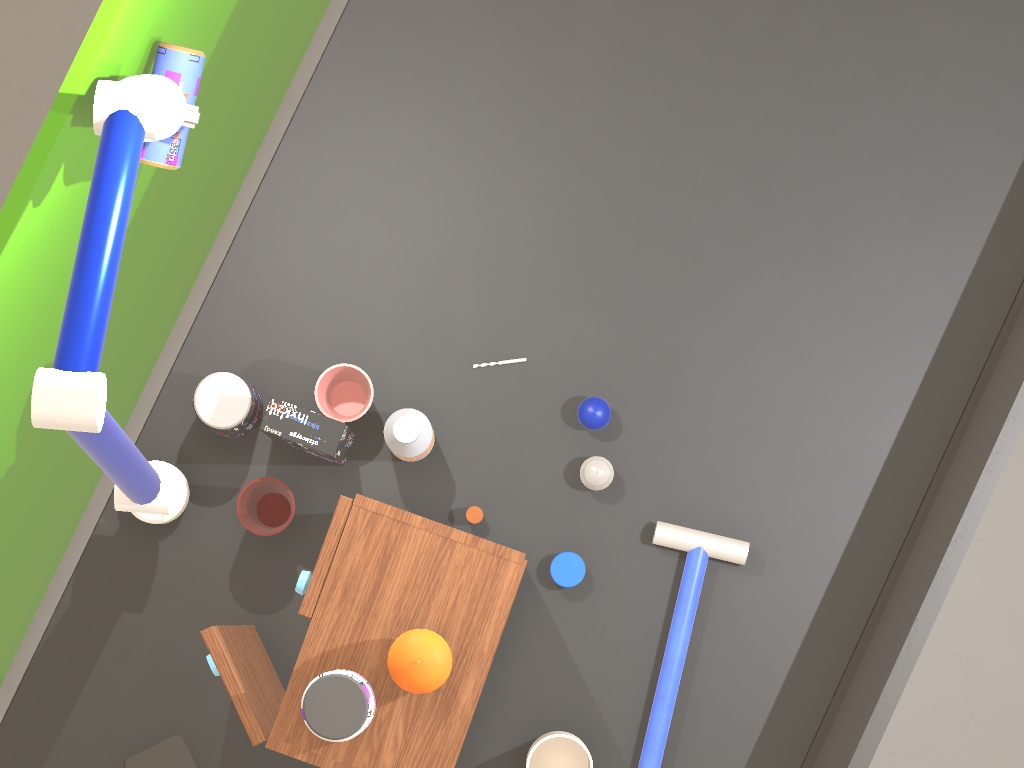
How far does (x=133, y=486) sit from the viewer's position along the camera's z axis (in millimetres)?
2999

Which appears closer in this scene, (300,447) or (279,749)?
(279,749)

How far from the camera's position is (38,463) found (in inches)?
140.00

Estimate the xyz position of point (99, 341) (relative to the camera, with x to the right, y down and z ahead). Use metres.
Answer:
(-0.386, -0.040, 2.614)

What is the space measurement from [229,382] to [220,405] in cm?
2.8

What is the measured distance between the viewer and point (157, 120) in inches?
109.87

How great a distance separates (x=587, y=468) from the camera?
10.642 ft

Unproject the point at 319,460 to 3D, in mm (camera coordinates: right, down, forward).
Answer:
(-226, 90, 3280)

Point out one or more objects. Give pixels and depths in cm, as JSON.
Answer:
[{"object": "hammer", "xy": [682, 623], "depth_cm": 323.9}, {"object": "cap", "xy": [474, 515], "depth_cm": 325.0}]

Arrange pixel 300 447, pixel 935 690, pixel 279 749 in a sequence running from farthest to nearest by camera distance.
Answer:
1. pixel 935 690
2. pixel 300 447
3. pixel 279 749

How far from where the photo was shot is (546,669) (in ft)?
10.695

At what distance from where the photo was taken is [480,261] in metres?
3.300

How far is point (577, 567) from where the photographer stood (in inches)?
127.86

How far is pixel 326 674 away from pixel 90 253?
1.534ft

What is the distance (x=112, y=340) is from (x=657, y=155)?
0.811 meters

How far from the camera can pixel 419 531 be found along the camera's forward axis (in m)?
2.816

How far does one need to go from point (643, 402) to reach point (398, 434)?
0.321 m

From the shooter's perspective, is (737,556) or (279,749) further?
(737,556)
